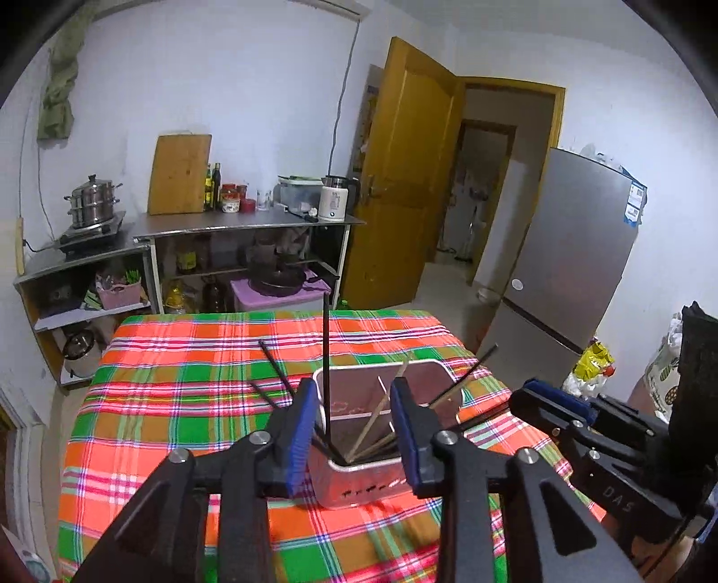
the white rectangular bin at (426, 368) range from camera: 11.9 in.
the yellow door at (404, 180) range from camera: 64.3 in.
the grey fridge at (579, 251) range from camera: 32.8 in.
